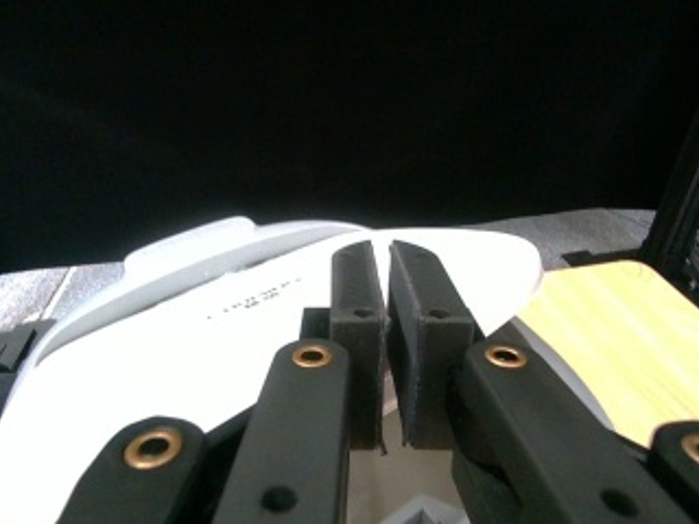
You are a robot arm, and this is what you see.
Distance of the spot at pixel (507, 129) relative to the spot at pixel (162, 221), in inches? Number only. 38.5
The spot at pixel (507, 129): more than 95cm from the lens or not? Yes.
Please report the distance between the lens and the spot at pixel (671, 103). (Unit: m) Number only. 1.333
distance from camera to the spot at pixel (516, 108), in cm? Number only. 126.5
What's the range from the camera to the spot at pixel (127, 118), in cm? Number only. 111.2
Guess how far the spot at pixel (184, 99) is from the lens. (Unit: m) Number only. 1.109
